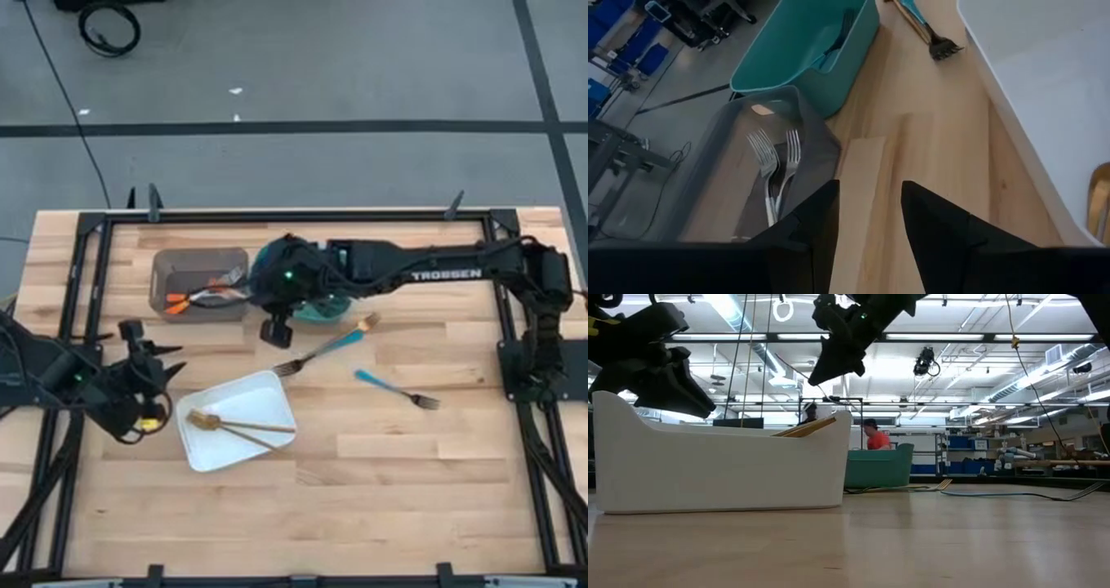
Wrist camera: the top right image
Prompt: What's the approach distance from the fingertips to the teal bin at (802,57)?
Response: 342 mm

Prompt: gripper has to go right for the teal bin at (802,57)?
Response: No

